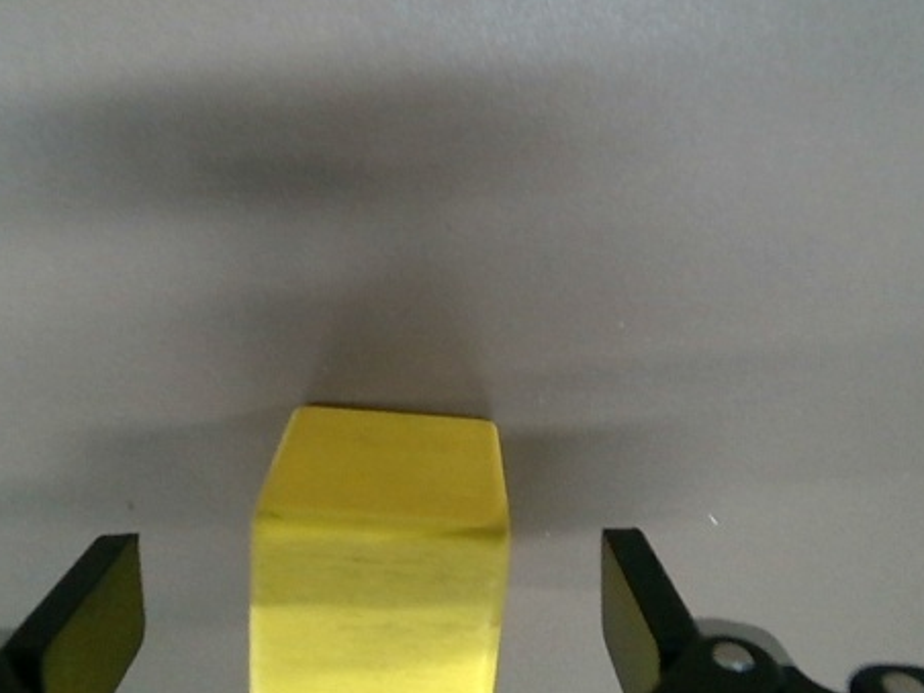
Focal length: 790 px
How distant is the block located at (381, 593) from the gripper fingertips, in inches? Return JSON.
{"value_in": 0.5}
